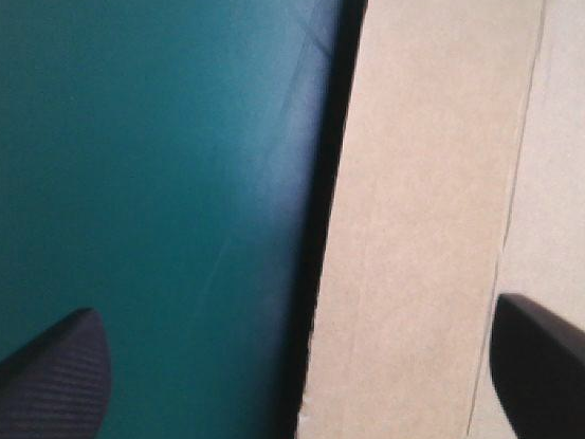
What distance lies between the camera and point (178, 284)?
23.5cm

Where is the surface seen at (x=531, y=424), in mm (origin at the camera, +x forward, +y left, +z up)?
(104, -47, -40)

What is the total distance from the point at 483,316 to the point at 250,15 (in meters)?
0.18

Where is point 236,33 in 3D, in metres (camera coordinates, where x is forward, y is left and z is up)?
(0.228, 0.025, 0.082)

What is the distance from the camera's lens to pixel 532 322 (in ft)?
0.33

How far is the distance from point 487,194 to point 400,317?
7.0 cm

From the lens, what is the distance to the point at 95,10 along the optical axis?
0.22 metres

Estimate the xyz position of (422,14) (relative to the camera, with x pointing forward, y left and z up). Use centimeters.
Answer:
(21.6, -5.4, 8.6)

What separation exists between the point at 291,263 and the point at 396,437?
0.315 ft

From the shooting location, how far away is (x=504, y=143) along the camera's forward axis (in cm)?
24.2

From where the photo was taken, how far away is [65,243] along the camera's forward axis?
22.6 centimetres

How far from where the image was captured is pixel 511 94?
240mm

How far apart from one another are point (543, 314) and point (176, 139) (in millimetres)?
169

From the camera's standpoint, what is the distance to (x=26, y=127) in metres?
0.22

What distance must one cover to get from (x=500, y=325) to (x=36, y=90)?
7.89 inches

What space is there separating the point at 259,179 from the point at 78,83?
87mm

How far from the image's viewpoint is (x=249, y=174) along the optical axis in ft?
0.77

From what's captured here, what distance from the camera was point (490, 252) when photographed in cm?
24.8
